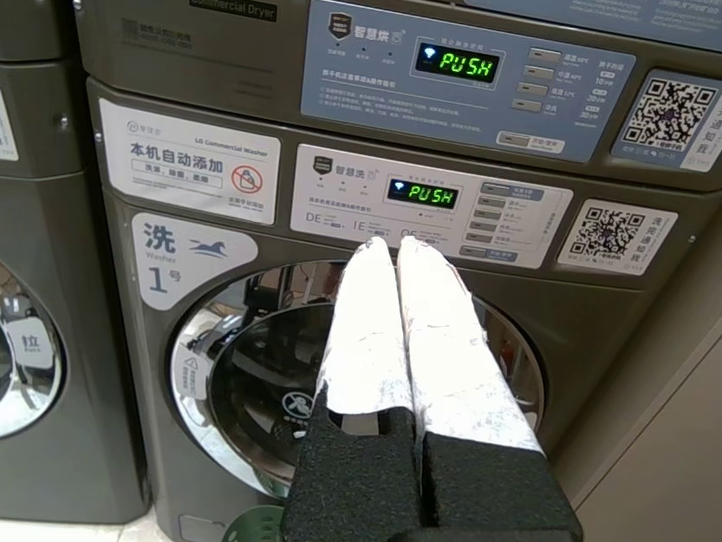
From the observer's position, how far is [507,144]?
538 millimetres

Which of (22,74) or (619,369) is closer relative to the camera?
(22,74)

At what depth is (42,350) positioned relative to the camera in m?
0.81

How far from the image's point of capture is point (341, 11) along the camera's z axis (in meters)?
0.47

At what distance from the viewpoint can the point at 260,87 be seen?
1.702ft

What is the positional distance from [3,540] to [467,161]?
3.935 feet

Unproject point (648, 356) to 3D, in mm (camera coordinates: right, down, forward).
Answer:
(387, 115, 763)

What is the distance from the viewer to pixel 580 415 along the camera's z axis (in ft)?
2.93

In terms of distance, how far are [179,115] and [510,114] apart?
12.32 inches

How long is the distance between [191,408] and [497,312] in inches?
18.59

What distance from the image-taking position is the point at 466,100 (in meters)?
0.51

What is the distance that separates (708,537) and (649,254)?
0.60 m

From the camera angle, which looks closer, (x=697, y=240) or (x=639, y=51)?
(x=639, y=51)

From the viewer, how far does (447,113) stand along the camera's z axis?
52.1 centimetres

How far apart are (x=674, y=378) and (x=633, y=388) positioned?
0.07 meters

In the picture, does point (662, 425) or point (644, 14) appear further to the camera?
point (662, 425)

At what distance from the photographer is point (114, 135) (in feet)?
1.89

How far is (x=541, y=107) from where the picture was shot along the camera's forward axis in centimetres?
51.2

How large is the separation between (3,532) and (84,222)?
836mm

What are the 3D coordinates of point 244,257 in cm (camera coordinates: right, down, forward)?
(-13.4, -1.6, 64.9)

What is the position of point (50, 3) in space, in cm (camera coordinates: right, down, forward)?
(-29.9, -25.8, 53.8)
